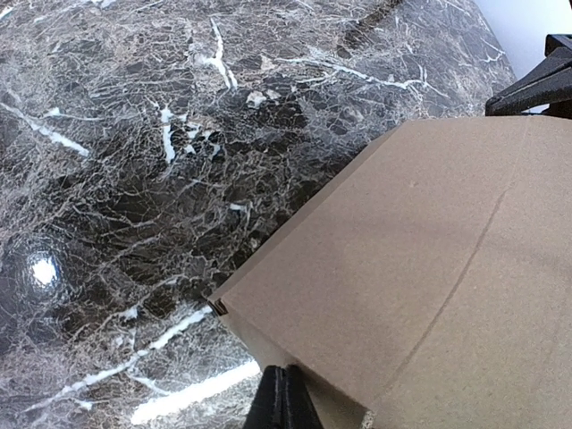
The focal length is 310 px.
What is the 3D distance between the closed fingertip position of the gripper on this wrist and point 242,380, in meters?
0.11

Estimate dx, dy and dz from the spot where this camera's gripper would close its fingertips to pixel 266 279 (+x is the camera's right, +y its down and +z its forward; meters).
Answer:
(-0.007, -0.027, 0.038)

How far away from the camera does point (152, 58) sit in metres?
0.19

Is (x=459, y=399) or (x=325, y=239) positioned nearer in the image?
(x=459, y=399)

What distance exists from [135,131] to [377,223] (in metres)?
0.15

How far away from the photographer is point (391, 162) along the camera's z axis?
158 mm

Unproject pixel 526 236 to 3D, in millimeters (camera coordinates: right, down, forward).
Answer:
(81, 7, 78)

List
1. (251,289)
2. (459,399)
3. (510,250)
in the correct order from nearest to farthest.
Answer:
1. (459,399)
2. (510,250)
3. (251,289)

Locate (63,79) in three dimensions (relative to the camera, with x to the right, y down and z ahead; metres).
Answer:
(-0.147, -0.094, 0.161)

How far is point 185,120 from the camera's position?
0.19m

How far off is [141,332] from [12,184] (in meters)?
0.12

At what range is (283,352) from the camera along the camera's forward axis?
0.304 ft

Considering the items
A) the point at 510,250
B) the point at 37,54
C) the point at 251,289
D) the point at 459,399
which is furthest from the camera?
the point at 37,54

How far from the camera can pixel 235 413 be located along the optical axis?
17.6 centimetres

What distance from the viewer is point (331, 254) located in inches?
4.87

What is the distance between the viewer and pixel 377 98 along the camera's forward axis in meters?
0.26

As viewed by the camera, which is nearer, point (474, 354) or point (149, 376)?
point (474, 354)

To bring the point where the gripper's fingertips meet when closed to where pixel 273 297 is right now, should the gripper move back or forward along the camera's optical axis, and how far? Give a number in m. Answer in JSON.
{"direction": "forward", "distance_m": 0.026}

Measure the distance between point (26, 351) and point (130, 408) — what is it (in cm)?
7.5

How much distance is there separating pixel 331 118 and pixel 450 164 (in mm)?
129

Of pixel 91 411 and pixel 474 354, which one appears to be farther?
pixel 91 411

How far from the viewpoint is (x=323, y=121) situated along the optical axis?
0.771 ft

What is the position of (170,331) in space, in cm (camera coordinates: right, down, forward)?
(-6.6, 7.0, 17.0)

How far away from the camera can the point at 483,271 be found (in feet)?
0.26

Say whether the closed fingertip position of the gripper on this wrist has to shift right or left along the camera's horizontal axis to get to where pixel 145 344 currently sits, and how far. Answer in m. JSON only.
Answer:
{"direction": "left", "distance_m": 0.083}

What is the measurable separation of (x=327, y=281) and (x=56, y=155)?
17.5cm
